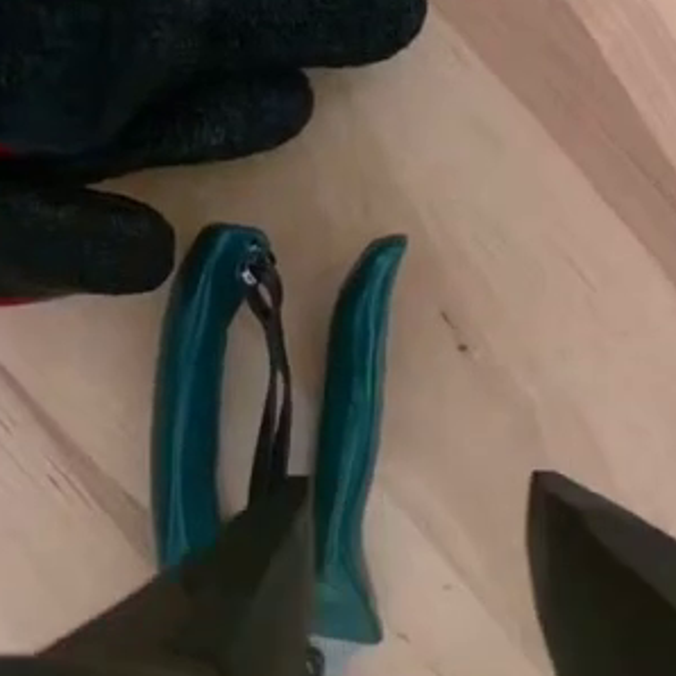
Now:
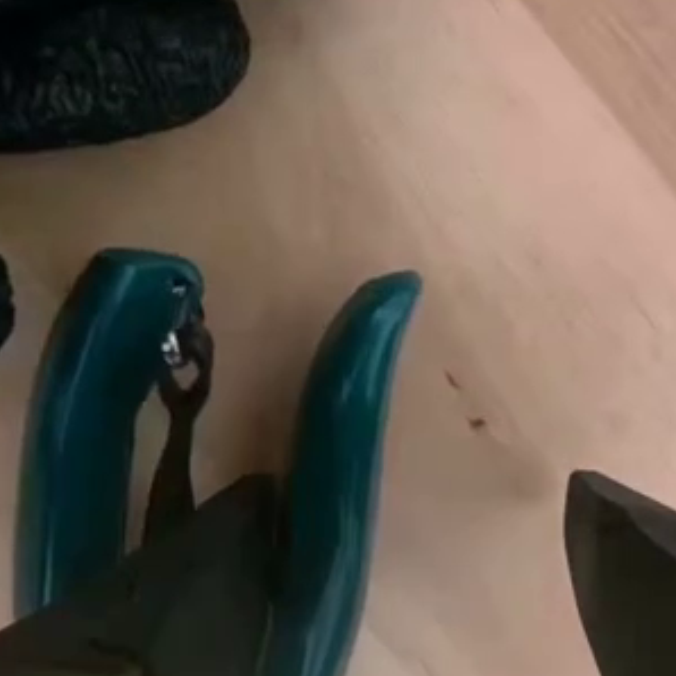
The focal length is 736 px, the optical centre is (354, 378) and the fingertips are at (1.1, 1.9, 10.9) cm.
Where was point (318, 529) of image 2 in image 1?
[341, 416]
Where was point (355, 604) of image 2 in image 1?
[367, 469]
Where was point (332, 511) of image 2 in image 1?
[349, 403]
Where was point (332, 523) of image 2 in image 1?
[349, 411]
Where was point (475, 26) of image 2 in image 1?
[455, 80]
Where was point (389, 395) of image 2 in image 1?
[386, 315]
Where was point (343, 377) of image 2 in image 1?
[357, 303]
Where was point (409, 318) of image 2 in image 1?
[399, 263]
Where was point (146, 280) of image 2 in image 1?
[234, 241]
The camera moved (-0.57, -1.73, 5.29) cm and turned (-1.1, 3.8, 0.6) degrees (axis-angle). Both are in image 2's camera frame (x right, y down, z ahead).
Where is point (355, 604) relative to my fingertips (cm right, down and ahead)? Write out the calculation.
Match in image 1: (367, 469)
Lens distortion: small
With the camera's turn undone = (367, 469) rotated by (1.1, -3.8, -0.6) degrees = (319, 455)
Parallax in y = 455 - 604 = -149 px
Pixels from centre = 455 - 378 = 77 px
Depth = (focal length × move down - pixels from centre × move ahead) / parallax = (736 × (-1.73) - 77 × 5.29) / (-149) = (-1273.28 - 407.33) / (-149) = -1680.61 / (-149) = 11.3 cm
Right of the camera = (x - centre x) × depth / focal length = (355 - 354) × 11.3 / 736 = 0.0 cm
Down from the camera = (y - centre y) × depth / focal length = (604 - 378) × 11.3 / 736 = 3.5 cm
From the fingertips = (right, down, depth) - fingertips = (0.0, 3.5, 11.3) - (1.1, 1.9, 10.9) = (-1.1, 1.6, 0.4) cm
Between the fingers? maybe
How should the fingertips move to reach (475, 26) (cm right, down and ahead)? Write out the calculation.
Match in image 1: (455, 80)
Lens distortion: small
With the camera's turn undone = (455, 80) rotated by (1.1, -3.8, -0.6) degrees = (403, 65)
Parallax in x = 403 - 475 = -72 px
Pixels from centre = 403 - 354 = 49 px
Depth = (focal length × move right - pixels from centre × move ahead) / parallax = (736 × (-0.57) - 49 × 5.29) / (-72) = (-419.52 - 259.21) / (-72) = -678.73 / (-72) = 9.4 cm
Right of the camera = (x - centre x) × depth / focal length = (475 - 354) × 9.4 / 736 = 1.5 cm
Down from the camera = (y - centre y) × depth / focal length = (26 - 378) × 9.4 / 736 = -4.5 cm
From the fingertips = (right, down, depth) - fingertips = (1.5, -4.5, 9.4) - (1.1, 1.9, 10.9) = (0.4, -6.4, -1.5) cm
Between the fingers? no
